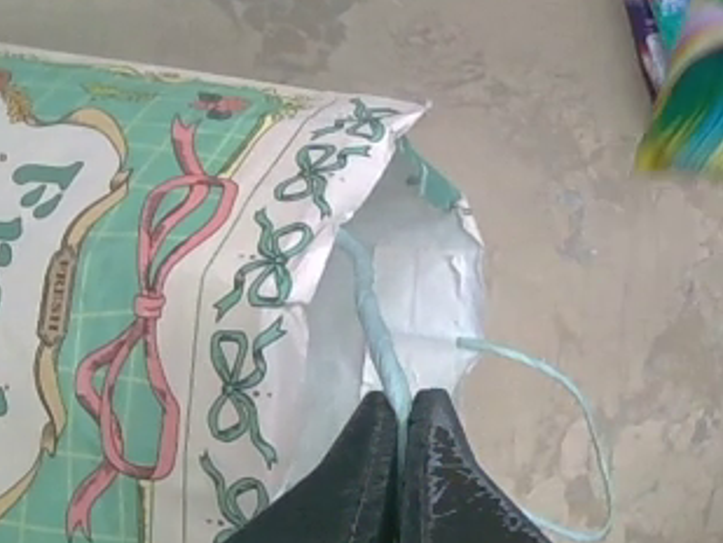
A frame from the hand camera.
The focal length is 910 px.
the spot at pixel (319, 527) camera distance ... 9.1 cm.
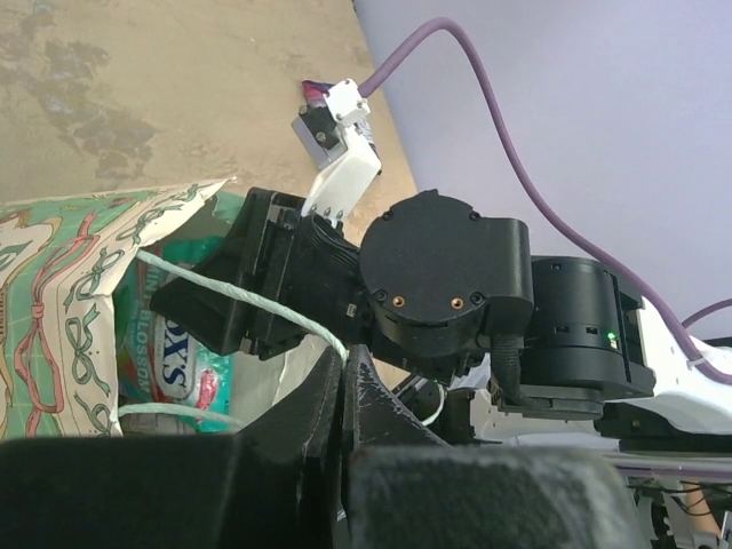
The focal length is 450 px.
the spot at pixel (176, 356) camera distance ... 30.4 cm.
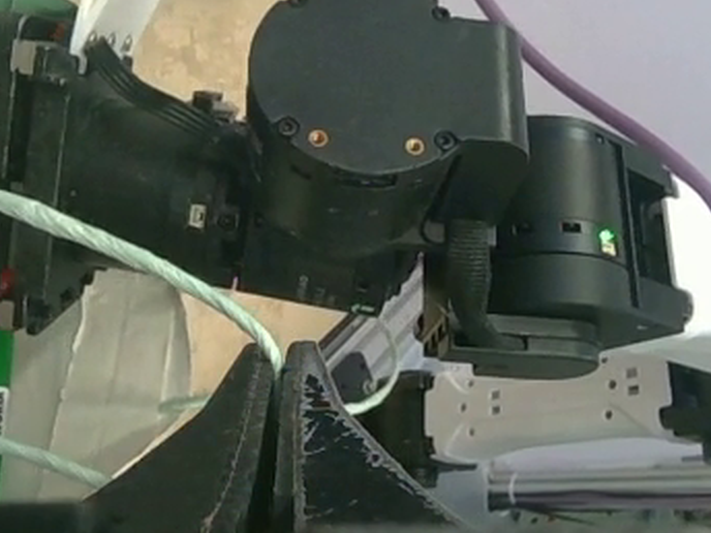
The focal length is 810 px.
the spot at pixel (48, 267) camera distance ... 24.0 cm.
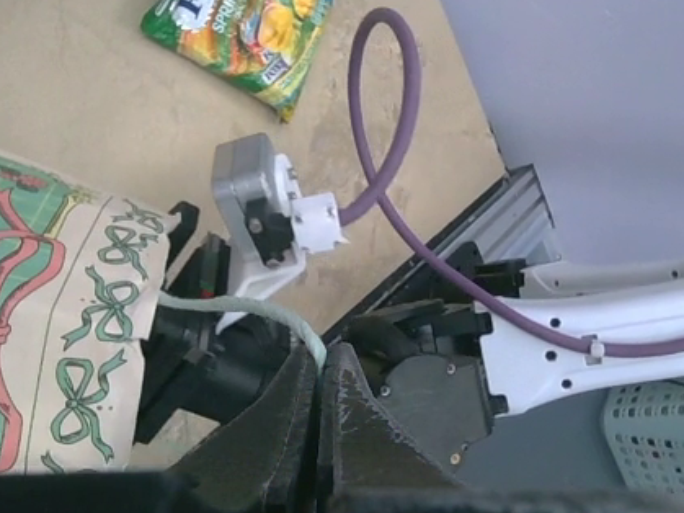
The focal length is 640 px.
the spot at pixel (124, 381) camera distance ... 22.6 cm.
